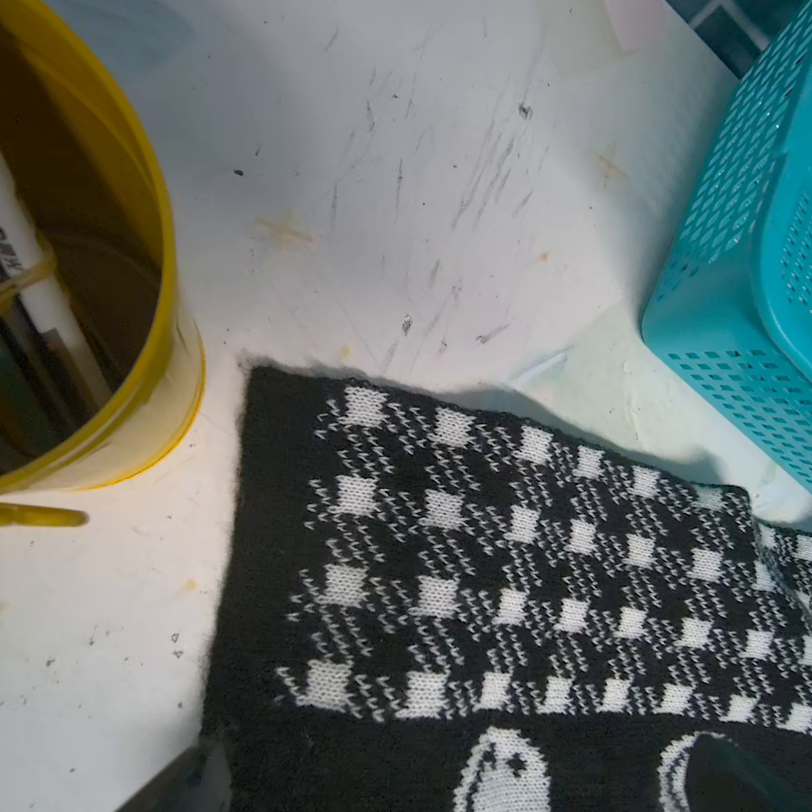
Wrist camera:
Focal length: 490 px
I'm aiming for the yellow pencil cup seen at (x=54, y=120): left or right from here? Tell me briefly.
Left, I think.

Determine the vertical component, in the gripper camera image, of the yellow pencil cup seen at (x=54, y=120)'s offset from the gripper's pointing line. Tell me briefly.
Nudge it 4 inches up.

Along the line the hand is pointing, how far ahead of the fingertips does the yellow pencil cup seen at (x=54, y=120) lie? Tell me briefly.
Roughly 3 inches.

